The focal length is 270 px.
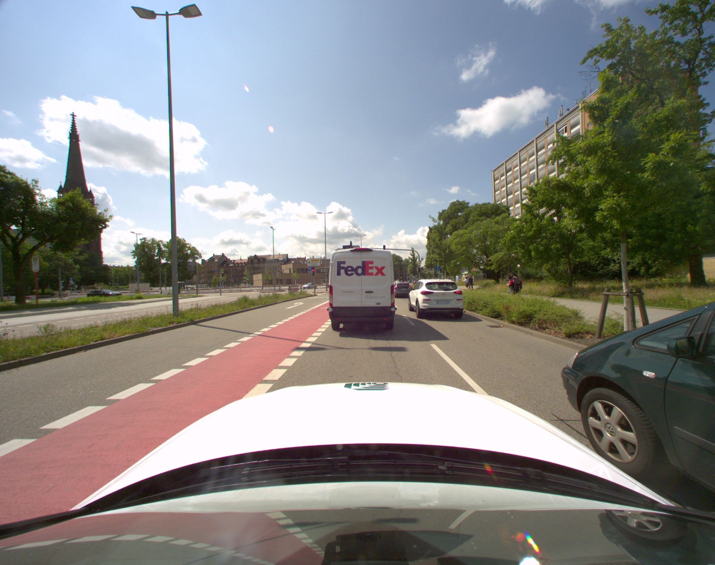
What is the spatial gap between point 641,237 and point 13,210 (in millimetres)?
41528

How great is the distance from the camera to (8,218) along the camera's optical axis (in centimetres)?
2019

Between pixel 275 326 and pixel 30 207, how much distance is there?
27191 millimetres

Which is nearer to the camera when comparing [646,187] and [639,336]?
[639,336]

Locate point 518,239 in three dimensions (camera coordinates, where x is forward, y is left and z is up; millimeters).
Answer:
(17157, -9988, 2615)

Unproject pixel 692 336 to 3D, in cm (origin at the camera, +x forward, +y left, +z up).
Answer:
(169, -209, -35)

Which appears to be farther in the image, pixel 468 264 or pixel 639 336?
pixel 468 264

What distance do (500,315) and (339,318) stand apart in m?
6.49

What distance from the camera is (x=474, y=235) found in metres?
32.7

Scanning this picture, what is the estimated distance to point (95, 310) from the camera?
62.0 ft

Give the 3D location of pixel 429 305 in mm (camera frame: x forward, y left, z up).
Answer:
(10534, -2616, -947)

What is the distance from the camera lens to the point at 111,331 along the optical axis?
286 inches

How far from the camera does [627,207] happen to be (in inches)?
216

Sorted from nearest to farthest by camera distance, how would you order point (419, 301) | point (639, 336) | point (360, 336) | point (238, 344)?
point (639, 336), point (238, 344), point (360, 336), point (419, 301)

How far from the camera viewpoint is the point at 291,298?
889 inches

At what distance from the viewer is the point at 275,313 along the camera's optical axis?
1311 centimetres

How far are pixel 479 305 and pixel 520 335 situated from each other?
4.12 m

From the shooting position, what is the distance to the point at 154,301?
80.8 feet

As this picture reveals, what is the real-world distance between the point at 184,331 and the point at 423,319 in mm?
8462

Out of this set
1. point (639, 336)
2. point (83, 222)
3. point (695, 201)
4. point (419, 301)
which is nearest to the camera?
point (639, 336)

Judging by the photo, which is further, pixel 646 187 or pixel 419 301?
pixel 419 301

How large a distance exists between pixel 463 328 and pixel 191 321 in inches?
384

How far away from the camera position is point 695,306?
1.73 m
